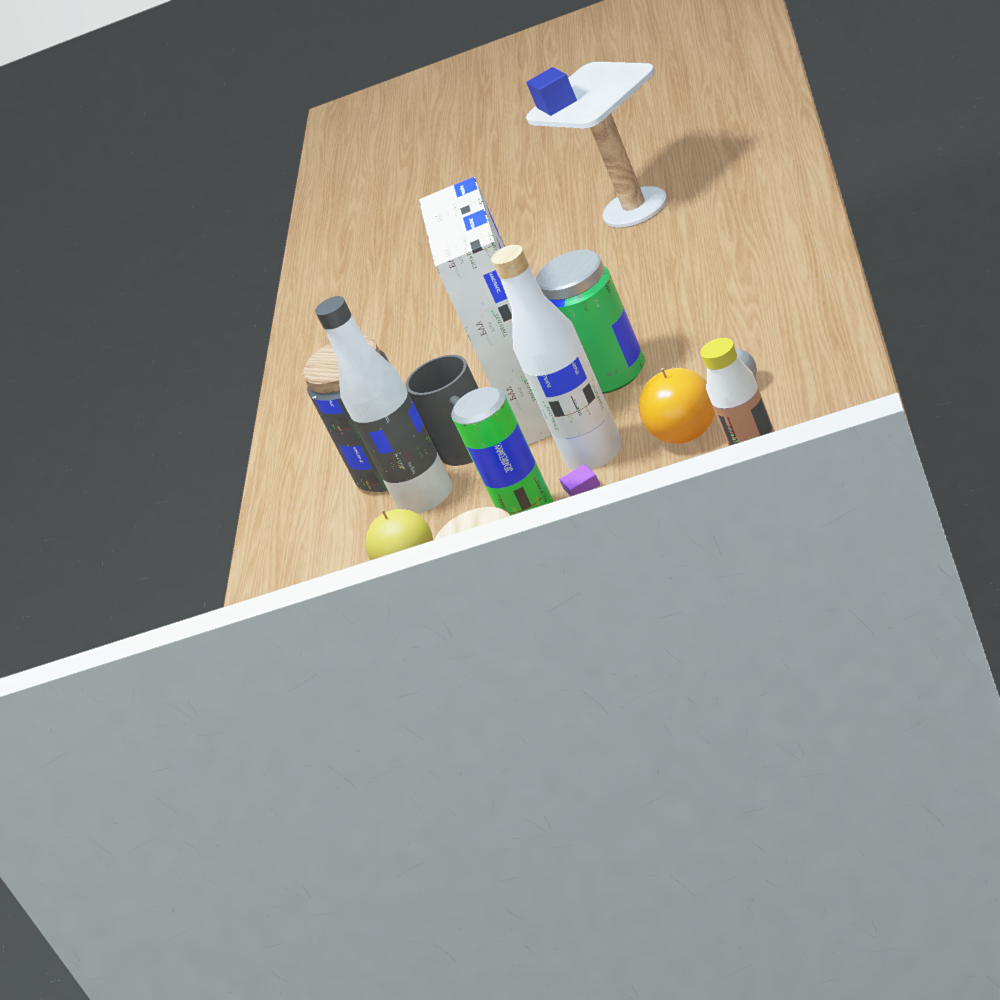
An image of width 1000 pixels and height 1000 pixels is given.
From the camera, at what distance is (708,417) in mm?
1975

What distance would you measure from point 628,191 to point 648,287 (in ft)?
0.564

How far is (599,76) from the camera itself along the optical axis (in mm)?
2349

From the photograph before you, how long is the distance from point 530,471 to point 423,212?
30.3cm

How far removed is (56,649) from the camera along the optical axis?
372.2cm

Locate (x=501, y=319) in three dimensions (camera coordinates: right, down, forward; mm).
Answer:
(1, -172, 2025)

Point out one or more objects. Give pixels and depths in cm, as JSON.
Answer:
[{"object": "can", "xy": [500, 451], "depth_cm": 193.6}]

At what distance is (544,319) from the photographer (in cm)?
194.6

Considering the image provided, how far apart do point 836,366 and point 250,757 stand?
802mm

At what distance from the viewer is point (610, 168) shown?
2369 mm

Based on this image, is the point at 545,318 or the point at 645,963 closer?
the point at 645,963

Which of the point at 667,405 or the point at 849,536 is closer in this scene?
the point at 849,536

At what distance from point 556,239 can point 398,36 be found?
3.167m

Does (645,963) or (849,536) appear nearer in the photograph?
(849,536)

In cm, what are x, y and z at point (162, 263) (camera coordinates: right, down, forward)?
(-77.6, -54.4, 487.3)

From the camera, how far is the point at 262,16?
5970 mm

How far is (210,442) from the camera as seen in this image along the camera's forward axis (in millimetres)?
4109

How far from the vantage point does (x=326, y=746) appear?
144.3 cm
